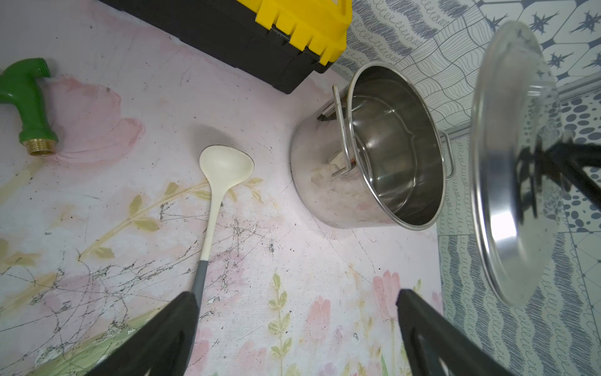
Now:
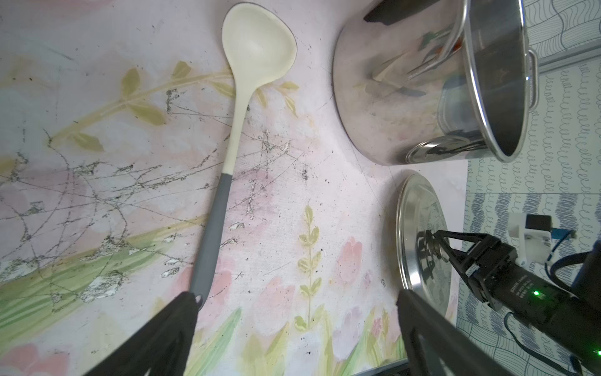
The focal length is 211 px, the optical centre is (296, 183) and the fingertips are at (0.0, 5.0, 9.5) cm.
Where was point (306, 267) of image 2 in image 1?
[276, 329]
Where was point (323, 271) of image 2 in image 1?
[293, 331]
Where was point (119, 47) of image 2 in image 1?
[129, 183]
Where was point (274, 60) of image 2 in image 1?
[240, 168]
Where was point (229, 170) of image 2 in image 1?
[205, 256]
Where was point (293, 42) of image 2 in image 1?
[250, 158]
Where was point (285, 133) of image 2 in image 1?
[252, 217]
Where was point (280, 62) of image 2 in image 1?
[245, 168]
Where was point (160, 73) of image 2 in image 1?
[156, 194]
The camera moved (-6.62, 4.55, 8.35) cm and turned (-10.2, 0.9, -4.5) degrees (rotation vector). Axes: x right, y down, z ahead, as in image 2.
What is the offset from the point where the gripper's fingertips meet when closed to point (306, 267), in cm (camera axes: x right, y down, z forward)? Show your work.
Match in image 1: (276, 329)
Lens distortion: small
Corrected for the turn = (276, 329) rotated by (10.2, -0.9, 4.5) degrees = (266, 277)
Disparity in x = 266 − 306 = -40 px
Pixels from centre = 266 − 296 = -30 px
Depth = (focal length × move right − pixels from centre × move ahead) / disparity = (211 × (-6.62) − (-30) × 8.35) / (-40) = (-1396.82 − (-250.5)) / (-40) = -1146.32 / (-40) = 28.7 cm
Right of the camera ≈ 1.4 cm
Down from the camera ≈ 10.7 cm
From the fingertips = (right, down, depth) − fingertips = (1.4, 10.7, 28.7) − (0.0, 5.0, 9.5) = (1.4, 5.7, 19.2) cm
Between the fingers? no
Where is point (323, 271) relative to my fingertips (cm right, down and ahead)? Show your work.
Match in image 1: (293, 331)
Lens distortion: small
Corrected for the turn = (293, 331) rotated by (10.2, -0.9, 4.5) degrees = (281, 280)
Disparity in x = 281 − 323 = -42 px
Pixels from centre = 281 − 296 = -15 px
Depth = (focal length × move right − pixels from centre × move ahead) / disparity = (211 × (-6.62) − (-15) × 8.35) / (-42) = (-1396.82 − (-125.25)) / (-42) = -1271.57 / (-42) = 30.3 cm
Right of the camera ≈ 4.0 cm
Down from the camera ≈ 11.8 cm
From the fingertips = (right, down, depth) − fingertips = (4.0, 11.8, 30.3) − (0.0, 5.0, 9.5) = (4.0, 6.8, 20.8) cm
Between the fingers? no
